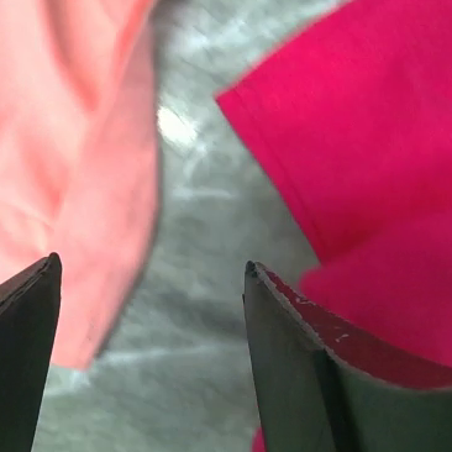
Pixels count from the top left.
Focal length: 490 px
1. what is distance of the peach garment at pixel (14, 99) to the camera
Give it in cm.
21.4 centimeters
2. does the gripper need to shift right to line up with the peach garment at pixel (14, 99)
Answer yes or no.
no
